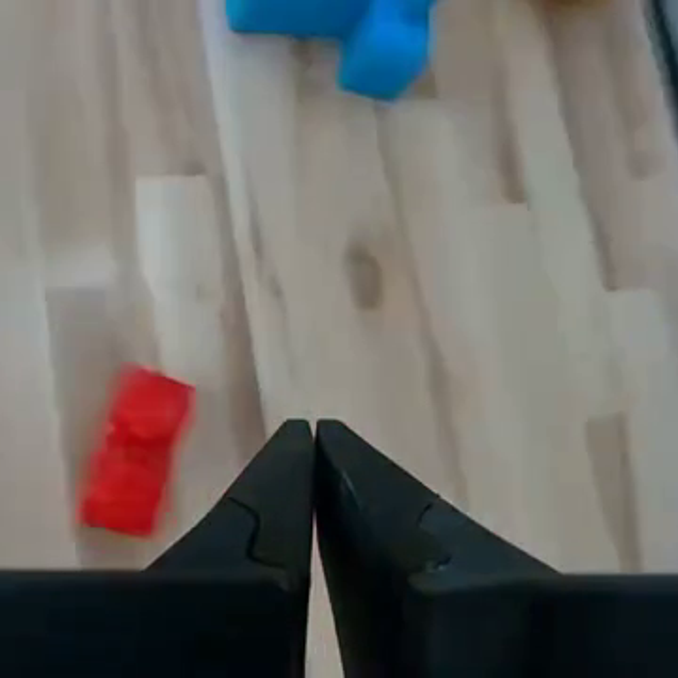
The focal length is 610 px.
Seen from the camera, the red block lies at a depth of 9.6 inches.
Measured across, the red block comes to 1.3 inches.
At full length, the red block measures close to 2.6 inches.
